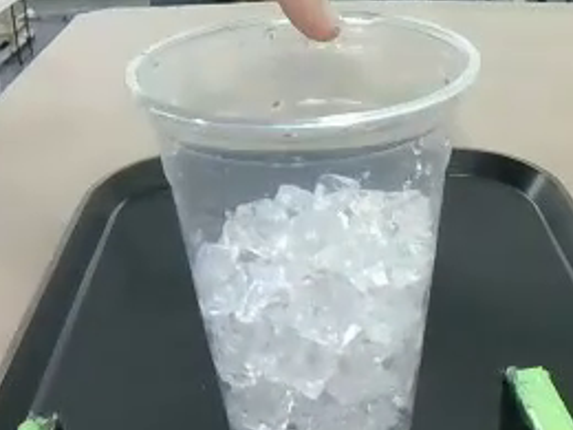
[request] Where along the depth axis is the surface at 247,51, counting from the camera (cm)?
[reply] The camera is 23.4cm from the surface at 247,51.
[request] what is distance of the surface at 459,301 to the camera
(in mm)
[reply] Maybe 362mm.
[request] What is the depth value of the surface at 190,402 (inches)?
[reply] It's about 12.2in away.
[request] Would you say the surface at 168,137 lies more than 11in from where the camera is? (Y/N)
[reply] N.
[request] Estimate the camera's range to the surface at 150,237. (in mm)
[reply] Close to 418mm.
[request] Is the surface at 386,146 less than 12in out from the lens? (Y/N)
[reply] Y.
